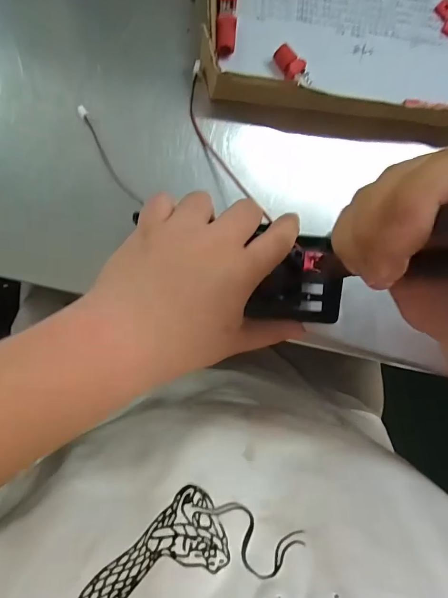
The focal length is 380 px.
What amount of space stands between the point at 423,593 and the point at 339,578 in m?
0.04

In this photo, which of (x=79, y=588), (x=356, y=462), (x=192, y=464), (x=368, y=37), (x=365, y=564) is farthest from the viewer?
(x=368, y=37)

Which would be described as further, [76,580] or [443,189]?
[76,580]

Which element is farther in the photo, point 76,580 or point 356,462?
point 356,462

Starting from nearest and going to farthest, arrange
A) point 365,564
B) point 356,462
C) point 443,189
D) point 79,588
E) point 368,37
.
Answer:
1. point 443,189
2. point 79,588
3. point 365,564
4. point 356,462
5. point 368,37

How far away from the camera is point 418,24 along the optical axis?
0.31m

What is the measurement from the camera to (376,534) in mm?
216

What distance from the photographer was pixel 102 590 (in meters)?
0.17

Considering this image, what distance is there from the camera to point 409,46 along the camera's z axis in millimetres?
309

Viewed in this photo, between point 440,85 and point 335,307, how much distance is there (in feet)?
0.69

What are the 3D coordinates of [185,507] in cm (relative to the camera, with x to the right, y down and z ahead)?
(-2.1, 11.3, 20.7)

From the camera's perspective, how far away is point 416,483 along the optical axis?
0.874 feet

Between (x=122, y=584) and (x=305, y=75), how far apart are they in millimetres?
338

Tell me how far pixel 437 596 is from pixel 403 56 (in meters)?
0.37

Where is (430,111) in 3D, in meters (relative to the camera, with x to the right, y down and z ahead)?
(0.152, -0.139, 0.281)

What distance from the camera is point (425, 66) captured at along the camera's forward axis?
0.31m

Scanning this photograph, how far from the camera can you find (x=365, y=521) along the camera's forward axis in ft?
0.73

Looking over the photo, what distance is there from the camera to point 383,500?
0.24 m

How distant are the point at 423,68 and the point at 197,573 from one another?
38.8 centimetres

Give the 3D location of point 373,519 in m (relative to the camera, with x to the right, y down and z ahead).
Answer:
(0.089, 0.131, 0.225)

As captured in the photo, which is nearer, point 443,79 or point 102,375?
point 102,375

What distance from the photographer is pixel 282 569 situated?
0.20 m

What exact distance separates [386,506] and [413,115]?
273 millimetres
